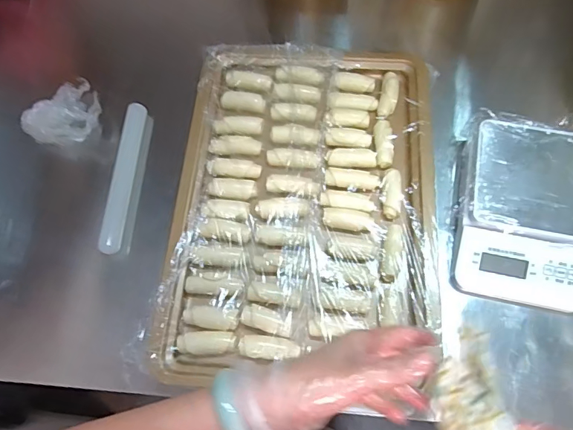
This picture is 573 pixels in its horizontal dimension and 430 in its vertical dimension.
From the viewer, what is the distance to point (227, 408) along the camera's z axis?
0.287m

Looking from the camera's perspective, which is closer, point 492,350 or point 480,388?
point 480,388

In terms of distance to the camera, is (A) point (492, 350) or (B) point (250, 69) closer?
(A) point (492, 350)

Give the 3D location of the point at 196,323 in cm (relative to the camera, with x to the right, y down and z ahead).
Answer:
(-10.7, 12.9, 51.5)

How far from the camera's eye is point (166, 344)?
1.653 feet

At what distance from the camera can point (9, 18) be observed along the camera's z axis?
775 millimetres

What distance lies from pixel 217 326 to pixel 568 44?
79.0cm

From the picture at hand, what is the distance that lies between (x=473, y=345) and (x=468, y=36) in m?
0.721

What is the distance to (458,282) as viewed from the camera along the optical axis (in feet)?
1.724

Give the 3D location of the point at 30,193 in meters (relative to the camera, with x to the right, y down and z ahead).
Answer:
(-0.500, -0.042, 0.856)

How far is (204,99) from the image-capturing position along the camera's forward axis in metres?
0.630

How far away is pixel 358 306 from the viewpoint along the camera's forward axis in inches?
19.91

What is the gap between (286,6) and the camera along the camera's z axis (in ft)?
2.644

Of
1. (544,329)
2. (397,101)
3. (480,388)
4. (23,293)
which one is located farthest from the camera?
(23,293)

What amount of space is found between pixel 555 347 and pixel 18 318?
3.219ft

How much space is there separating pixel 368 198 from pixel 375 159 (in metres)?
0.059

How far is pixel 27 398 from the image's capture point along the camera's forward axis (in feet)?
3.057

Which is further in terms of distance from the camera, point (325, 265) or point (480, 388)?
point (325, 265)

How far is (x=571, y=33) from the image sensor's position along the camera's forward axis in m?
0.762

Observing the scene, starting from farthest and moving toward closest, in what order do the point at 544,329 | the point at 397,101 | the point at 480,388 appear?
1. the point at 397,101
2. the point at 544,329
3. the point at 480,388

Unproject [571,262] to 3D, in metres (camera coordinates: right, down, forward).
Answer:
(0.342, 0.057, 0.504)

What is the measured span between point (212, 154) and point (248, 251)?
0.155 meters

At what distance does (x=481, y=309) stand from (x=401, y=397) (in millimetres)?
227
